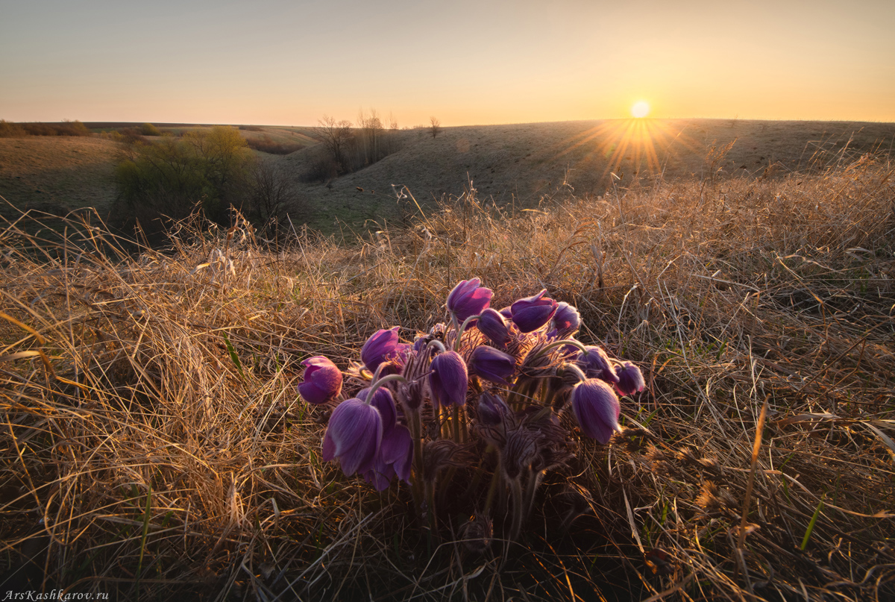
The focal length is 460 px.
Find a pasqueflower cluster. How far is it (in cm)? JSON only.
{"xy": [473, 401], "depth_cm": 29.3}
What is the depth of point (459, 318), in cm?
29.3
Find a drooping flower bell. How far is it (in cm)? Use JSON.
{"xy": [353, 436], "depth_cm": 27.4}
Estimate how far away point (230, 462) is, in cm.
30.1
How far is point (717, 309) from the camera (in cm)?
35.1
